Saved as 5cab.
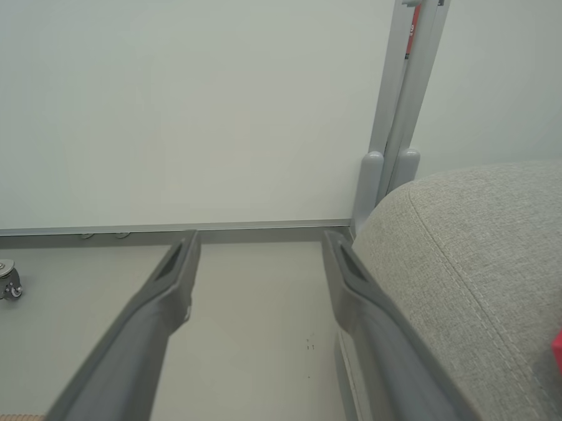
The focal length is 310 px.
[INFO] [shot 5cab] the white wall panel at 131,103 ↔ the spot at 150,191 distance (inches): 7.0
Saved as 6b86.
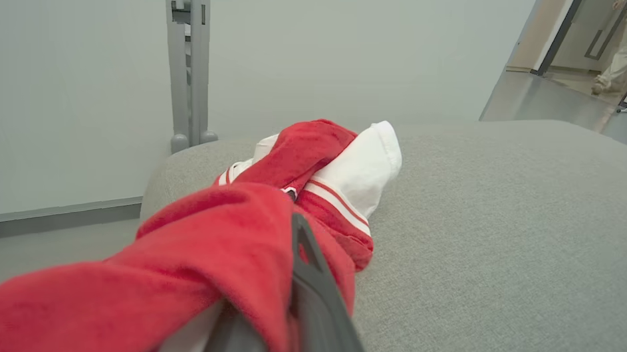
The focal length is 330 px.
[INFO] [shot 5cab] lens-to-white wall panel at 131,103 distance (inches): 19.5
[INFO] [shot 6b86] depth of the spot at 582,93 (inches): 136.6
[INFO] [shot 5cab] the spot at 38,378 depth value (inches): 17.9
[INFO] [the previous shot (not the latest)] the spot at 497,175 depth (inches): 11.9
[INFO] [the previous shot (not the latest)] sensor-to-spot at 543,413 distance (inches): 6.3
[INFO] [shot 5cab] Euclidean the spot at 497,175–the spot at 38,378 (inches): 27.3
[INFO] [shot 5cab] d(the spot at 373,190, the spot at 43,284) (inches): 28.4
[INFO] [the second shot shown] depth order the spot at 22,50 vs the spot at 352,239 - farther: spot at 22,50
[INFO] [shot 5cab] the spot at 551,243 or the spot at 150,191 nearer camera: spot at 551,243
